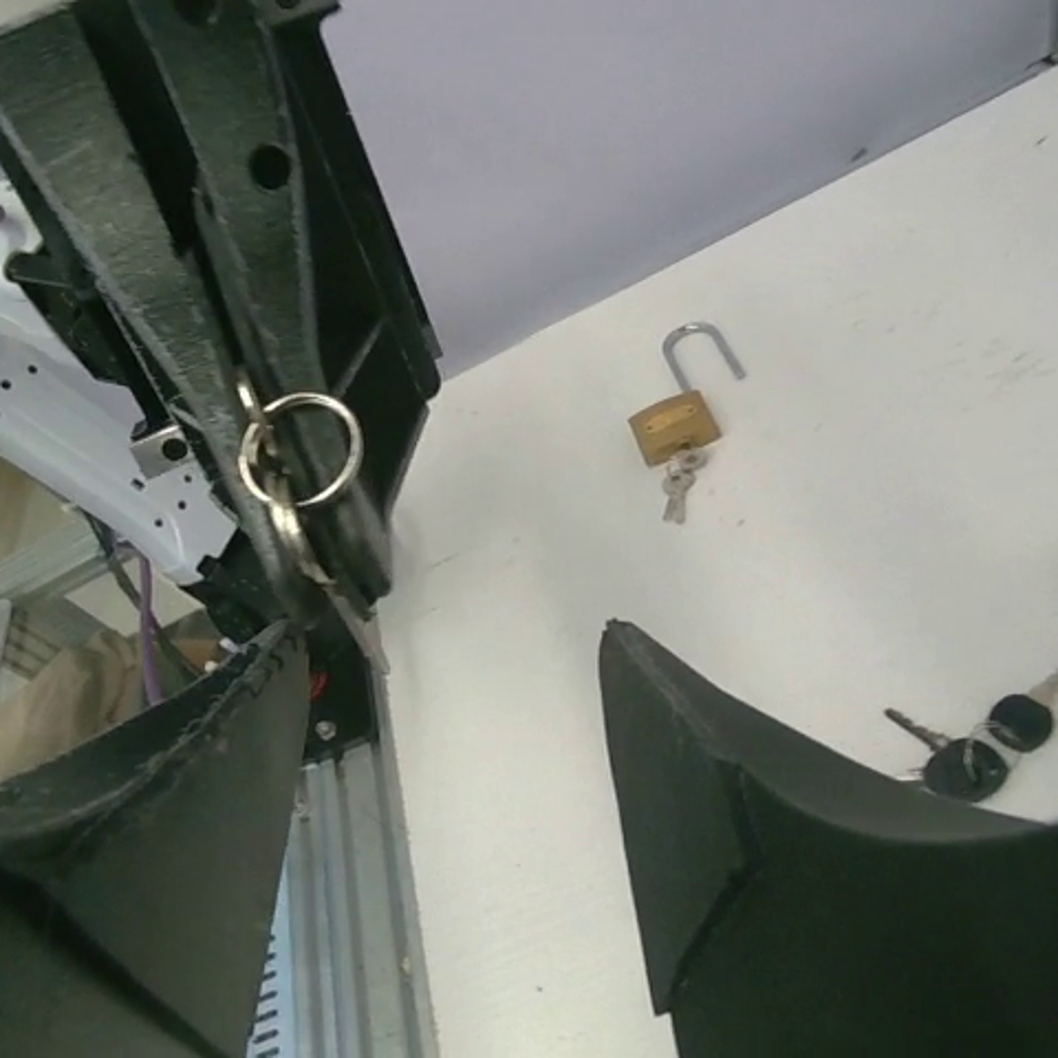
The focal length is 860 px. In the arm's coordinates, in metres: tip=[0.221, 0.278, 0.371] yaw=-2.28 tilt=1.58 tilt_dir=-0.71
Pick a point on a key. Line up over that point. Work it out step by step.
Key: pixel (1021, 717)
Going straight down, the gripper lands at: (797, 1019)
Offset right in the image ≈ 0.137 m
Offset up in the image ≈ 0.120 m
Image right, in the arm's axes = (cos(yaw), sin(yaw)) = (cos(-2.28), sin(-2.28)) = (-0.651, -0.759)
Image up, in the arm's axes = (-sin(yaw), cos(yaw)) = (0.759, -0.651)
Move = offset right × image right + offset up × image up = 0.137 × (-0.651, -0.759) + 0.120 × (0.759, -0.651) = (0.002, -0.182) m
New position = tip + move = (0.221, 0.278) + (0.002, -0.182) = (0.223, 0.096) m
Distance to move = √(0.002² + (-0.182)²) = 0.182 m
Lined up to begin with (within 0.02 m)? 0.182 ≥ 0.02, so no
